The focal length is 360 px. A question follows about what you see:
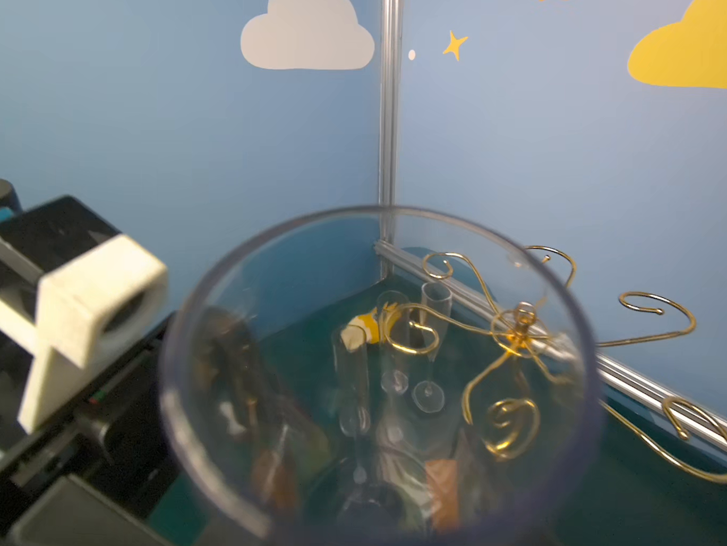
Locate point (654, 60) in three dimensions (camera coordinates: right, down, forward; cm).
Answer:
(39.8, -27.1, 46.3)

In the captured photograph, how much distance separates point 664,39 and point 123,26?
0.768 m

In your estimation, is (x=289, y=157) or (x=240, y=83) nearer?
(x=240, y=83)

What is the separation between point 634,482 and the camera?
1.755 feet

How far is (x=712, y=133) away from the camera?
17.58 inches

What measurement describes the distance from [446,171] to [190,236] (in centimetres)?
56.1

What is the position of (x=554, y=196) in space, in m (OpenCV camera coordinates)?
(0.343, -0.131, 0.632)

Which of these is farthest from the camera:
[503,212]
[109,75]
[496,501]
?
[503,212]

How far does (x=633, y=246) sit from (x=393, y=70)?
0.602 m

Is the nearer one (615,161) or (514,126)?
(615,161)

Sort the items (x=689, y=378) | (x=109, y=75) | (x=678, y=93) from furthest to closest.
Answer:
(x=689, y=378), (x=109, y=75), (x=678, y=93)

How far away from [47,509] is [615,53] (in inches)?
27.77

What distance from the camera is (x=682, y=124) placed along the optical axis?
466mm

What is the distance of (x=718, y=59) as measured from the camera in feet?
1.367

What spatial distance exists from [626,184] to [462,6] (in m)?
0.429

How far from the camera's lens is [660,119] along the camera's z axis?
481 mm

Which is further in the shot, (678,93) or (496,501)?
(678,93)

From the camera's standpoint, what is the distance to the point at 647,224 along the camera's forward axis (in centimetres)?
53.7

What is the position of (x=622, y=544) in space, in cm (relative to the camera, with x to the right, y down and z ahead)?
(32.1, 31.2, 47.3)

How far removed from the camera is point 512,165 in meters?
0.674

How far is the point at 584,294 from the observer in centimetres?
64.9

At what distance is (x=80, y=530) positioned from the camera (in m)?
0.135

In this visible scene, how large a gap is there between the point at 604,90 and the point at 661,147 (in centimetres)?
11.2
